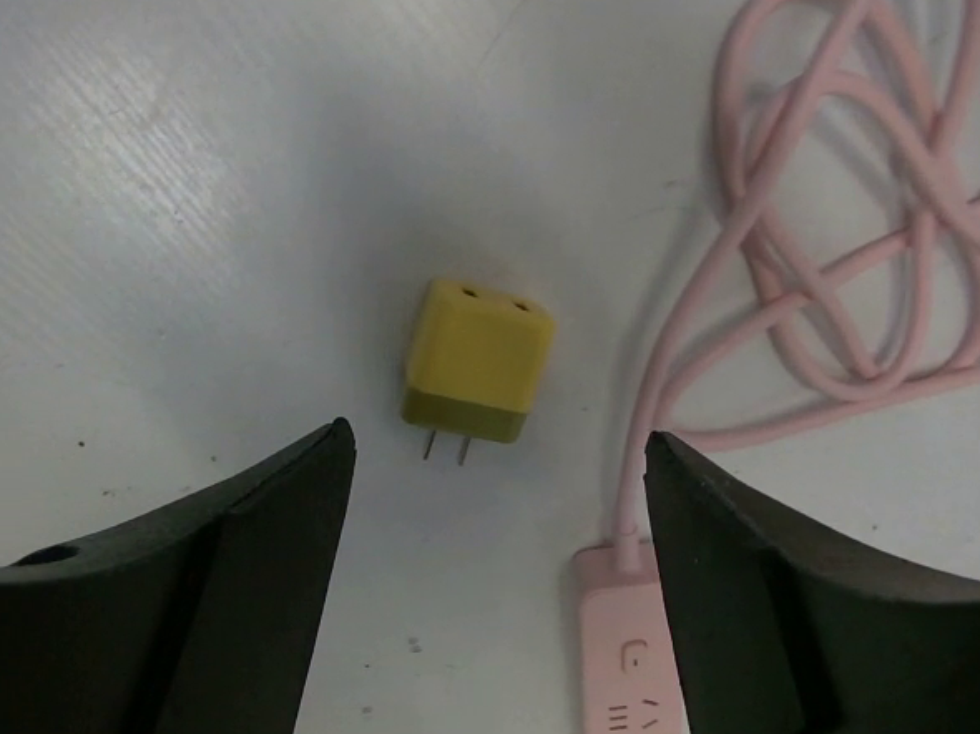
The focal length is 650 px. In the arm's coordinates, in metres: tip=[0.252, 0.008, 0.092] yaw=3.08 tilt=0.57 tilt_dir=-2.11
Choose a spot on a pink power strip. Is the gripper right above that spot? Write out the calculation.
Pink power strip: pixel (632, 693)
Spot straight below the gripper: (454, 356)
Error right in the image ≈ 0.071 m
Error up in the image ≈ -0.161 m
Image right, in the arm's axes = (cos(yaw), sin(yaw)) = (cos(3.08), sin(3.08)) = (-0.998, 0.062)
Image up, in the arm's axes = (-sin(yaw), cos(yaw)) = (-0.062, -0.998)
Move = error right × image right + error up × image up = 0.071 × (-0.998, 0.062) + (-0.161) × (-0.062, -0.998) = (-0.061, 0.165) m
Target = tip + move = (0.252, 0.008) + (-0.061, 0.165) = (0.191, 0.173) m
Distance to move = √((-0.061)² + 0.165²) = 0.176 m
Lined up (within 0.02 m)? 0.176 ≥ 0.02, so no
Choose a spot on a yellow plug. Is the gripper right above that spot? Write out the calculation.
Yellow plug: pixel (480, 339)
Spot straight below the gripper: (454, 356)
Error right in the image ≈ 0.009 m
Error up in the image ≈ 0.006 m
Image right, in the arm's axes = (cos(yaw), sin(yaw)) = (cos(3.08), sin(3.08)) = (-0.998, 0.062)
Image up, in the arm's axes = (-sin(yaw), cos(yaw)) = (-0.062, -0.998)
Move = error right × image right + error up × image up = 0.009 × (-0.998, 0.062) + 0.006 × (-0.062, -0.998) = (-0.009, -0.005) m
Target = tip + move = (0.252, 0.008) + (-0.009, -0.005) = (0.243, 0.003) m
Distance to move = √((-0.009)² + (-0.005)²) = 0.010 m
Lined up (within 0.02 m)? 0.010 < 0.02, so yes
